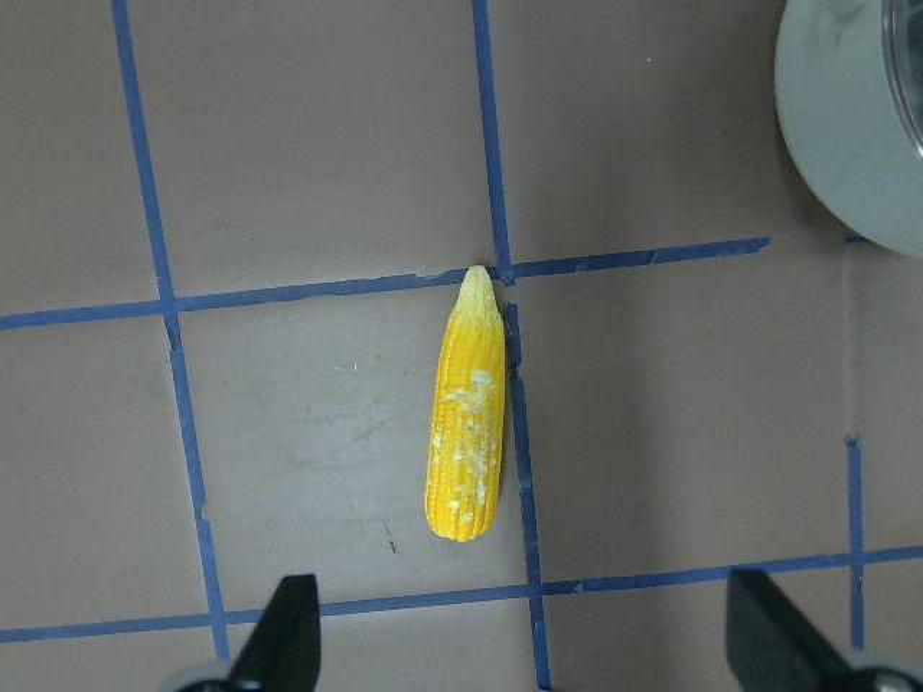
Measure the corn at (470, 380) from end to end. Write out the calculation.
True size ≈ 18.6 cm
Edges: (458, 539), (479, 266)
Apparent size = √((479 - 458)² + (539 - 266)²) = 274 px
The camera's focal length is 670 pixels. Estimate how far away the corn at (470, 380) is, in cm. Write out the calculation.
Distance = focal length · true size / apparent size = 670 · 18.6 / 274 = 45.5 cm
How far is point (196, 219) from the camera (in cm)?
46.9
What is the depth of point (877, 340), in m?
0.48
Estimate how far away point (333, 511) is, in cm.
50.1
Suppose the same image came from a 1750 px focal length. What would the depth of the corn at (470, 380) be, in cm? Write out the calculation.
Distance = focal length · true size / apparent size = 1750 · 18.6 / 274 = 118.8 cm
